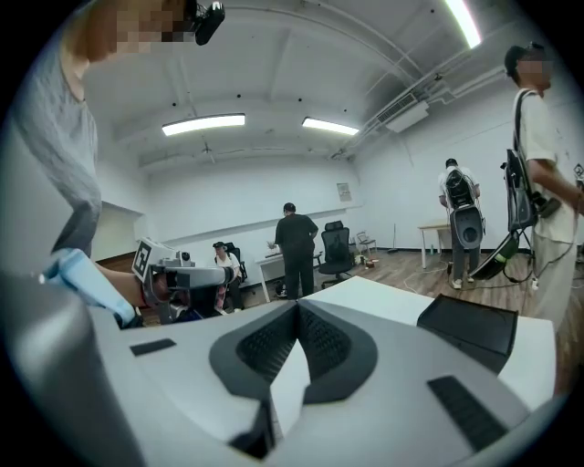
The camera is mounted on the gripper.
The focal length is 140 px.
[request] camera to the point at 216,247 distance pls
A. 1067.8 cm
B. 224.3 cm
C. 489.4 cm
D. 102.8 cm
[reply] B
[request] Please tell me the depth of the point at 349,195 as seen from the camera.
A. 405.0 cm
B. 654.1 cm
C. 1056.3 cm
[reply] A
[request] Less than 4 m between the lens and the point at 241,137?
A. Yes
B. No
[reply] A
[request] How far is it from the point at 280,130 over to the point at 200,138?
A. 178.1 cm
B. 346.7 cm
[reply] A
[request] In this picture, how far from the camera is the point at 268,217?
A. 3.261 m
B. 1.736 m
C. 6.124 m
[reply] A
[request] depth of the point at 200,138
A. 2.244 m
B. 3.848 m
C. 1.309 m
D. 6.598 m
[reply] A
